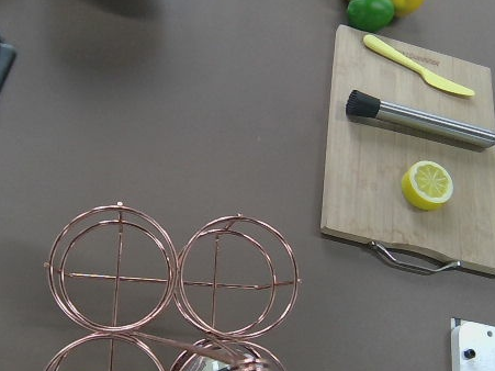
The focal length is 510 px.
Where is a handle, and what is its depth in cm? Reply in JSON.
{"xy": [370, 41], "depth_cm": 71.8}
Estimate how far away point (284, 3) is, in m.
0.75
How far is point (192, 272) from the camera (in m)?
0.56
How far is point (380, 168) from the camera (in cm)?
64.4
